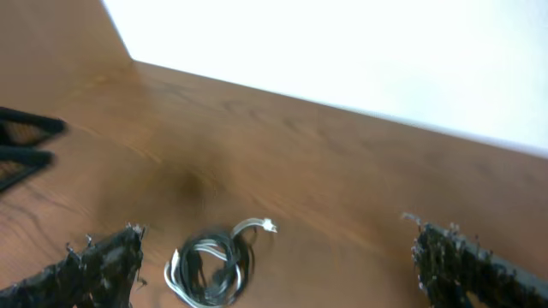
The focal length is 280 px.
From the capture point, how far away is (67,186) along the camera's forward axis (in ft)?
2.08

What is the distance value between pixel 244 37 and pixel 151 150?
373 mm

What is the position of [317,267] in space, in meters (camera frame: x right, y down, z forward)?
(0.075, 0.188, 0.453)

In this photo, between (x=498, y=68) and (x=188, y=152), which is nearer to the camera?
(x=498, y=68)

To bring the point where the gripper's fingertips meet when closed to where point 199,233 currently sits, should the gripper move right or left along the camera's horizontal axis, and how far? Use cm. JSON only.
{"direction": "left", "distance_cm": 13.3}

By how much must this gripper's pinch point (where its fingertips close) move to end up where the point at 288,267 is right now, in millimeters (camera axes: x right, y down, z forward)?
(28, 155, 364)

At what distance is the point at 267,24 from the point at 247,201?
16.47 inches

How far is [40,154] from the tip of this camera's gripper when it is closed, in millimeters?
271

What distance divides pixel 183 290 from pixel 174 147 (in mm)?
347

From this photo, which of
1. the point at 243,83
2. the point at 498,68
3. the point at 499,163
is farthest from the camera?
the point at 243,83

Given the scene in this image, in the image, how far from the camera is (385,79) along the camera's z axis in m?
0.61

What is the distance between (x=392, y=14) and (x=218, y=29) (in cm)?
43.9

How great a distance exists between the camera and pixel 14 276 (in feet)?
1.64

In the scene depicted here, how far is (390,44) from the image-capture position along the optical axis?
0.55 meters

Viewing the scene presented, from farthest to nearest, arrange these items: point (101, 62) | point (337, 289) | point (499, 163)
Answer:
point (101, 62) > point (499, 163) > point (337, 289)

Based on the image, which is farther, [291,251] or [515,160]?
[515,160]

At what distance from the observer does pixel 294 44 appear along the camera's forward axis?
2.176 feet

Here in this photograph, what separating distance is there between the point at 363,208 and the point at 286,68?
0.41 meters

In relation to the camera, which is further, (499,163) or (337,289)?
(499,163)

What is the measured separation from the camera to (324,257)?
1.518 ft

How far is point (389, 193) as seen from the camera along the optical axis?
0.53 m

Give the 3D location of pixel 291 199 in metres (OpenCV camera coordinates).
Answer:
(0.039, 0.092, 0.543)

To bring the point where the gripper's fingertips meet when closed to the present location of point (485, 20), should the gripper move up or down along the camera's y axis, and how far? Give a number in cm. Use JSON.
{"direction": "up", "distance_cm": 25.3}

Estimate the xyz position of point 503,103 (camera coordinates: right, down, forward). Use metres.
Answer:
(0.446, -0.094, 0.529)

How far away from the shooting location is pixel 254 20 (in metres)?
0.67

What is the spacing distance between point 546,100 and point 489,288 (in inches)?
24.51

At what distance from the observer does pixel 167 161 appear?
650 mm
